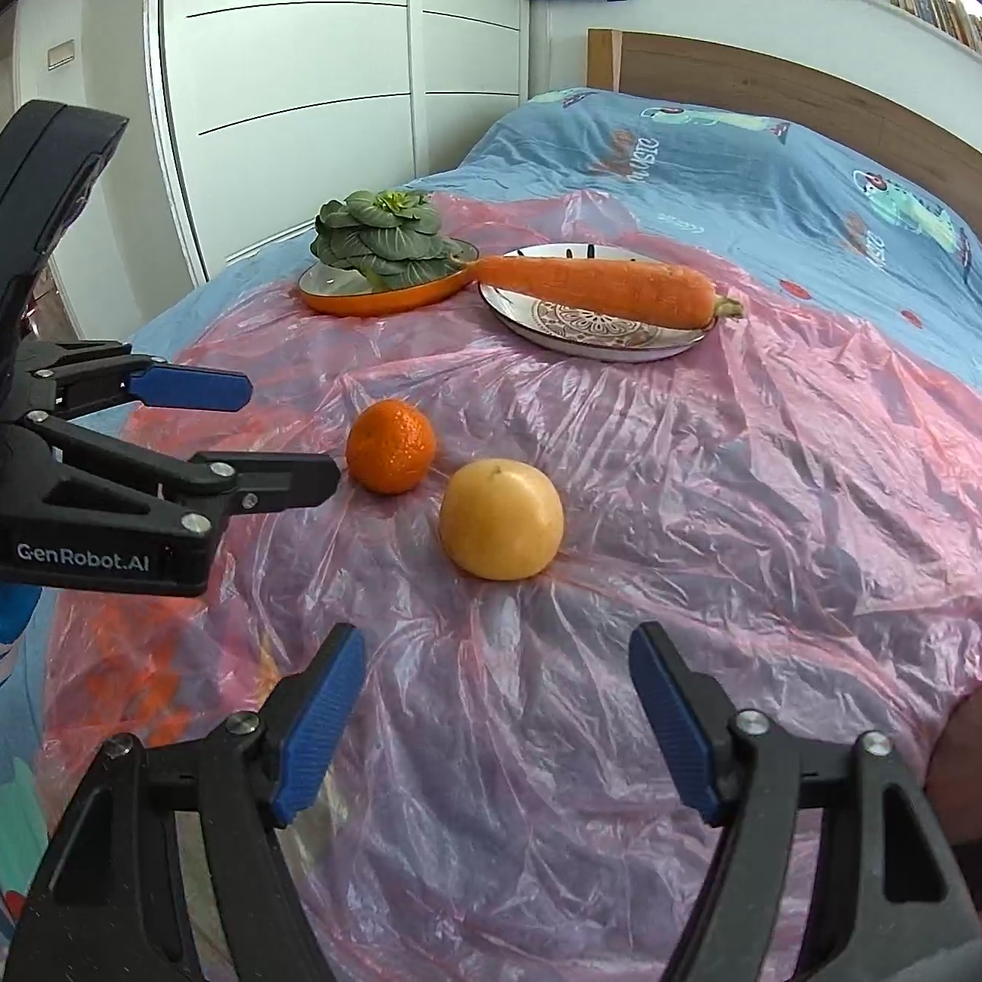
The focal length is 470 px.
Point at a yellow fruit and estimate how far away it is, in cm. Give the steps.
Position in the image: (500, 513)
Opposite edges: (439, 514), (563, 525)
Apparent span = sqrt((563 - 439)^2 + (525 - 514)^2) = 124 px
Physical span: about 5.0 cm
Distance = focal length * physical span / apparent span = 470 * 5.0 / 124 = 19.0 cm
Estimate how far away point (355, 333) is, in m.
0.30
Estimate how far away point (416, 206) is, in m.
0.35
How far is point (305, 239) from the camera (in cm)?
51.3
